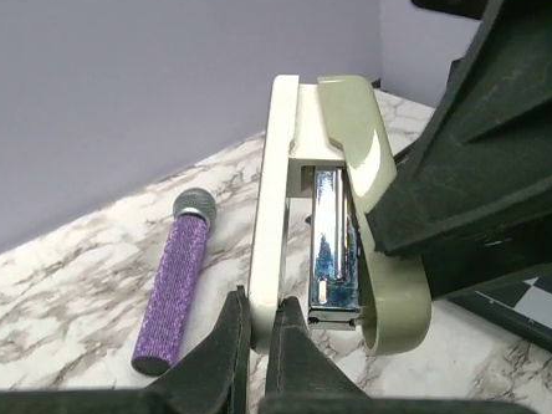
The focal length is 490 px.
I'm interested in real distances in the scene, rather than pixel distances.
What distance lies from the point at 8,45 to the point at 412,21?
584 millimetres

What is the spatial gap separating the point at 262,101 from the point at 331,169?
0.626 meters

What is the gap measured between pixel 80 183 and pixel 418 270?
1.925 ft

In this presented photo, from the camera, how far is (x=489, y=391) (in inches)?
14.26

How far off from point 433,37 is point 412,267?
2.419 feet

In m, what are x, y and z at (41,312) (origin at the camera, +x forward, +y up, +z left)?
(0.505, -0.111, 0.245)

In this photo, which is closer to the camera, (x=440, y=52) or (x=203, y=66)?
(x=203, y=66)

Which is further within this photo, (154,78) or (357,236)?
(154,78)

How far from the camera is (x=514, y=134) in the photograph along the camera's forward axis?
12.5cm

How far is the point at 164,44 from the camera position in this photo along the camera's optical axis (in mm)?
639

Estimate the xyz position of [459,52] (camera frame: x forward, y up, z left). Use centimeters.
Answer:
(75.3, 23.4, -28.0)

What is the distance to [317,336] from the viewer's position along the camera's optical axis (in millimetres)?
430

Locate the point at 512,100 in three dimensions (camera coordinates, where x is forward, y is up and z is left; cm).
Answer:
(12.9, 2.8, -6.3)

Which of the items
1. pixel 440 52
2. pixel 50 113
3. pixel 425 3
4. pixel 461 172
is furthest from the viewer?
pixel 440 52

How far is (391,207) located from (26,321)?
0.485 m

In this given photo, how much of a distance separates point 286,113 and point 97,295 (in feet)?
1.358

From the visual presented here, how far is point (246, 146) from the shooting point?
745 mm

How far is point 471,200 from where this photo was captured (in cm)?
12.0

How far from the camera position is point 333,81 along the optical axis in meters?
0.180

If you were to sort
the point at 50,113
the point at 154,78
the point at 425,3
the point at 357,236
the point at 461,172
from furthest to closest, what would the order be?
the point at 154,78
the point at 50,113
the point at 425,3
the point at 357,236
the point at 461,172

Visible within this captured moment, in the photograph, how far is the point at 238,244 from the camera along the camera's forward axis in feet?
1.814

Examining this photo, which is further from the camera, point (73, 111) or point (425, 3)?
point (73, 111)

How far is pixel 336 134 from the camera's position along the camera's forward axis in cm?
16.3
